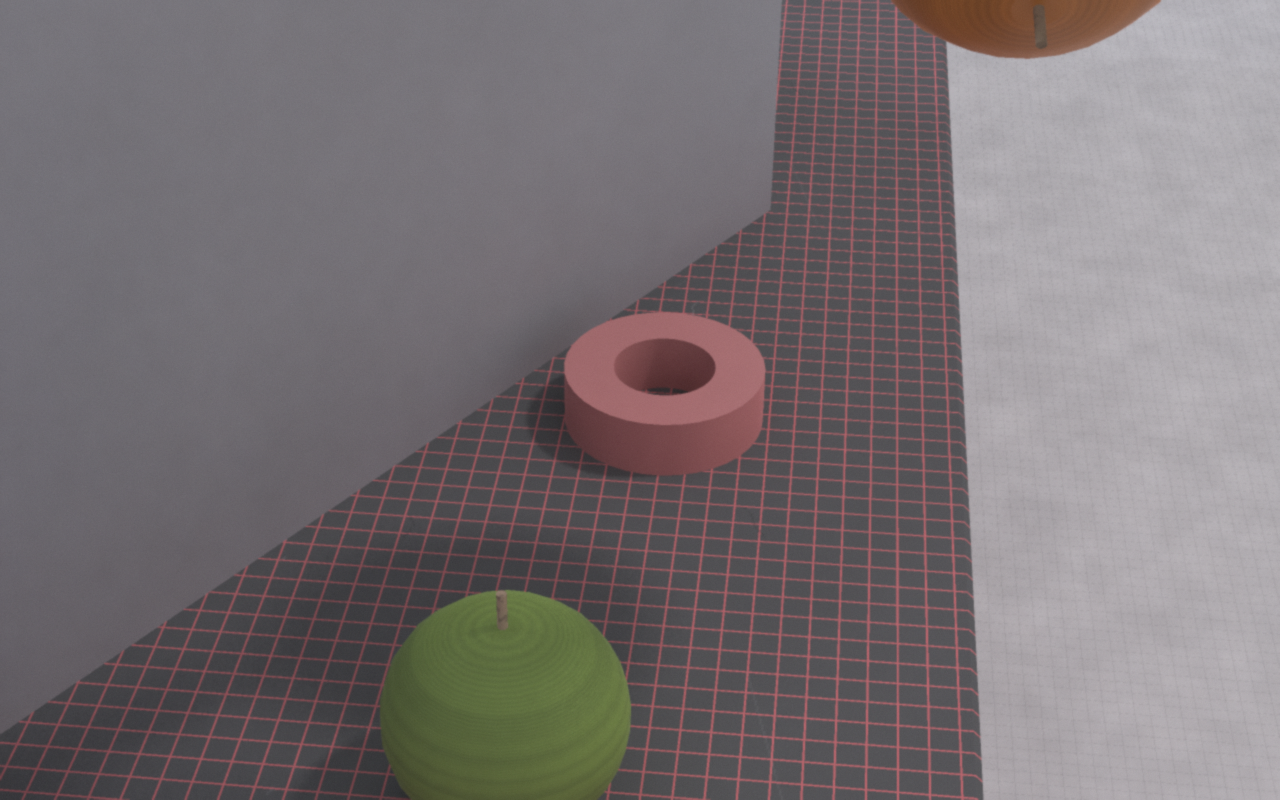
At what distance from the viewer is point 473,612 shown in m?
0.493

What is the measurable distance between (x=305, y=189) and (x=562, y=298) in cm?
13.8

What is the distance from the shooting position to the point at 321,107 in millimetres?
548

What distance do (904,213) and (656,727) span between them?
288 millimetres

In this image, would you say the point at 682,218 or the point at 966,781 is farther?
the point at 682,218

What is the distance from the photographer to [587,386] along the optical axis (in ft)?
2.085

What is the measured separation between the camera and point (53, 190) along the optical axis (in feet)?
1.586

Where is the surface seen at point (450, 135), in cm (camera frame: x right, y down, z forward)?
(-5.5, -7.7, 59.6)

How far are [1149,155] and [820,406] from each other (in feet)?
5.409

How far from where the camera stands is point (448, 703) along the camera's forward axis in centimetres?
47.6

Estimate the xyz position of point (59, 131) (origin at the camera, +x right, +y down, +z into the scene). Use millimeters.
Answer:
(-135, -62, 478)

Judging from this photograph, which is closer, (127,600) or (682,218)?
(127,600)

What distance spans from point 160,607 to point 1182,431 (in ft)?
4.491

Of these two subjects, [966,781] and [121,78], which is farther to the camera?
[966,781]

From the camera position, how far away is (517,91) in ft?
2.015

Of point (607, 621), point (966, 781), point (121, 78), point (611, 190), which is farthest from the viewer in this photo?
point (611, 190)

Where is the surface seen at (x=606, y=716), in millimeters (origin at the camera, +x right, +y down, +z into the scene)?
(-8, 75, 486)

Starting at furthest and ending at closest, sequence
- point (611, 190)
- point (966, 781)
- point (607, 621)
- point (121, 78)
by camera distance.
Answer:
point (611, 190) → point (607, 621) → point (966, 781) → point (121, 78)

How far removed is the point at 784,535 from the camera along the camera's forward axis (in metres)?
0.607

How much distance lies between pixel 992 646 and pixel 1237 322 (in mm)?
546

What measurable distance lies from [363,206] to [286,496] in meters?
0.088

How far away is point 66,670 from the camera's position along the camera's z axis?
54.7 cm

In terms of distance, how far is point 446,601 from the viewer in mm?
581
